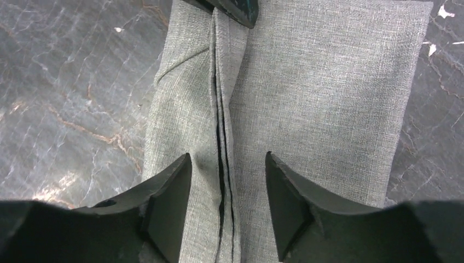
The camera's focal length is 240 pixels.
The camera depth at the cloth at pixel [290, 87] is 15.8 cm.
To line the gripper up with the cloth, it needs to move 4.2 cm right.
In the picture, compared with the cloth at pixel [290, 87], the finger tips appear lower.
